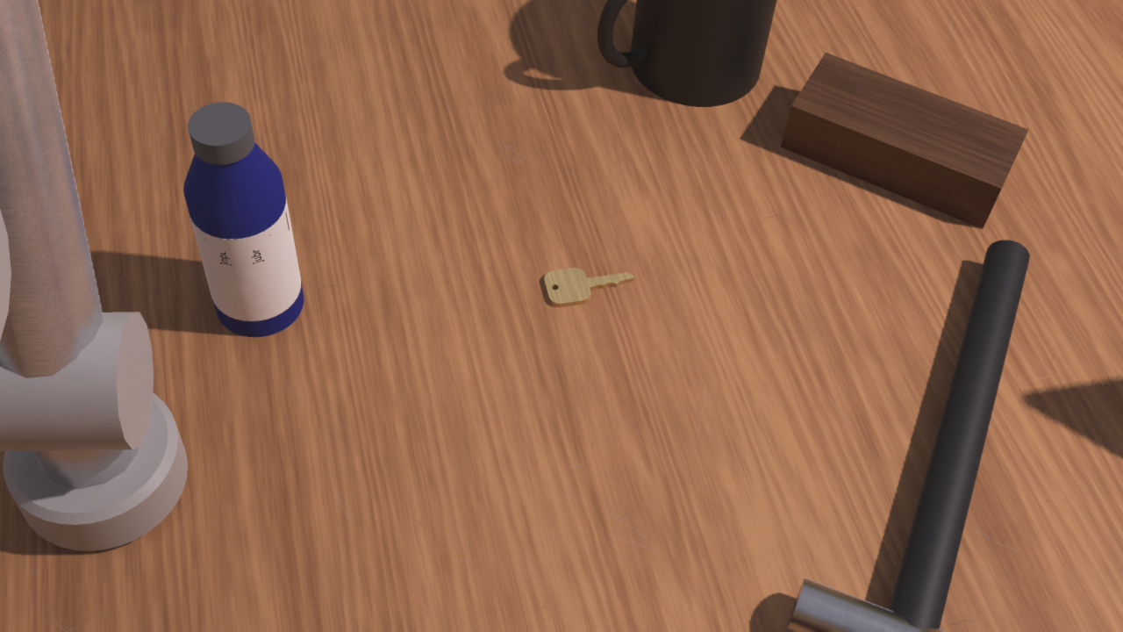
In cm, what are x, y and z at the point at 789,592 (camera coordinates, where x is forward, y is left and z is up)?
(63.7, -11.3, -13.7)

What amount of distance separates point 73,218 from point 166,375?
18.2cm

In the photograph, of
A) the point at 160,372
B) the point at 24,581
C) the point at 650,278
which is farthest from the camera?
the point at 650,278

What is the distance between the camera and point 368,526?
25.50 inches

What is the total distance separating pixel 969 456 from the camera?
66.1cm

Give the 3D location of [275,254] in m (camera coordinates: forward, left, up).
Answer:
(0.671, 0.150, 0.032)

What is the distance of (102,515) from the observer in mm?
608

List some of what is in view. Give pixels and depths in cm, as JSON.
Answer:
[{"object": "block", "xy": [903, 139], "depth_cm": 78.4}]

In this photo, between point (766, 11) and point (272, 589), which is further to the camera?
point (766, 11)

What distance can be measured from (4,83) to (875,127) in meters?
0.51

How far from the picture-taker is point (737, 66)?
0.82 metres

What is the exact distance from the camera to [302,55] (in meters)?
0.86

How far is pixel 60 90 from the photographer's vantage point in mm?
826

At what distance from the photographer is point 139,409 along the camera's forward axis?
59.1cm

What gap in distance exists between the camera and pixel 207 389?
69.3 cm

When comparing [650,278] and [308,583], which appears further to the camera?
[650,278]

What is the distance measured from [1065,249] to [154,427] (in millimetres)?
541
